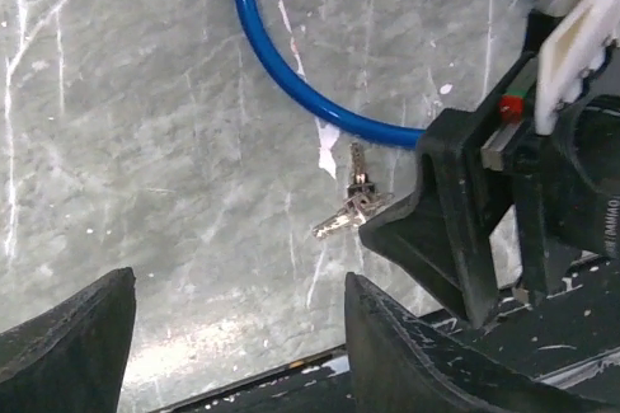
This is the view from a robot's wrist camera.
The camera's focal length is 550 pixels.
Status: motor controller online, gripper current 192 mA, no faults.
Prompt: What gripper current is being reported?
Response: 192 mA.

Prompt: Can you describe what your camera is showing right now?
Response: I see a scuffed grey surface with scratches and pale marks, and a small shiny metal object with several arms lying on it. A blue cable or tube curves in from the top towards a black mechanical device on the right. Two dark gripper fingers reach in from the bottom of the view, near a black edge of the surface.

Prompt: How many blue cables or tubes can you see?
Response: Just one.

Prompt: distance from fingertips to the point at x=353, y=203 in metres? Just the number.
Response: 0.20

